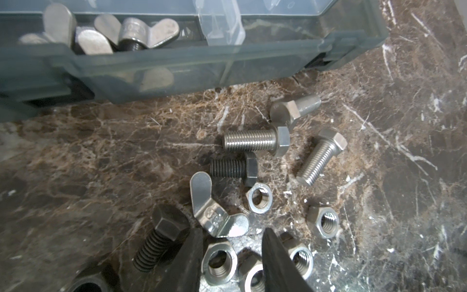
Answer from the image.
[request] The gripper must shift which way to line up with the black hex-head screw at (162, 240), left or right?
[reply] left
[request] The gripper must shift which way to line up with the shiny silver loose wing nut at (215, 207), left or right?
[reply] left
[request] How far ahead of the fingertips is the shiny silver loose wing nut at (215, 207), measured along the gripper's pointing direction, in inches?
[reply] about 0.7 in
